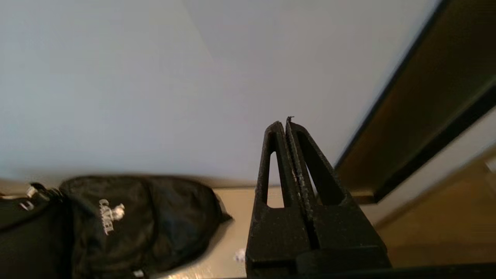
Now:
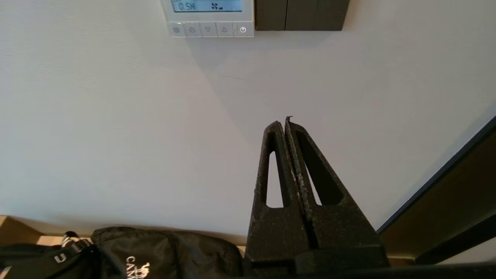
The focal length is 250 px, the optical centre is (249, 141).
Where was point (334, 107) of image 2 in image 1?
[295, 14]
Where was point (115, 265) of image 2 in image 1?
[87, 209]
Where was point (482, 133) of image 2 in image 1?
[423, 44]
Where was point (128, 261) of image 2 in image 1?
[100, 203]
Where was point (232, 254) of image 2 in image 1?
[206, 194]
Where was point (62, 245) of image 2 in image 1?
[29, 196]
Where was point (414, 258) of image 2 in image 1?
[372, 193]
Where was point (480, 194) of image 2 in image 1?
[424, 116]
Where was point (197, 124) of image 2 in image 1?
[163, 38]
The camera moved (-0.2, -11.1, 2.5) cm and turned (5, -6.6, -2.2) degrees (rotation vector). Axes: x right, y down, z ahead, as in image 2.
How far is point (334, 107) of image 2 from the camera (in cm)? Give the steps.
Same point in image 1: (295, 14)
Lens distortion: small
Corrected for the turn = (295, 14) rotated by (-5, 6.6, 2.2) degrees = (328, 40)
Disparity in y = 40 - 107 = -67 px
Pixels from centre = 40 - 141 = -101 px
Depth = (focal length * move down - pixels from centre * move ahead) / disparity = (250 * (-11.1) - (-101) * 2.5) / (-67) = (-2775 - (-252.5)) / (-67) = -2522.5 / (-67) = 37.6 cm
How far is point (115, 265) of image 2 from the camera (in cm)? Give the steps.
Same point in image 1: (87, 209)
Lens distortion: small
Corrected for the turn = (87, 209) rotated by (-5, 6.6, 2.2) degrees = (119, 222)
Disparity in y = 222 - 265 = -43 px
Pixels from centre = 222 - 141 = 81 px
Depth = (focal length * move down - pixels from centre * move ahead) / disparity = (250 * (-11.1) - 81 * 2.5) / (-43) = (-2775 - 202.5) / (-43) = -2977.5 / (-43) = 69.2 cm
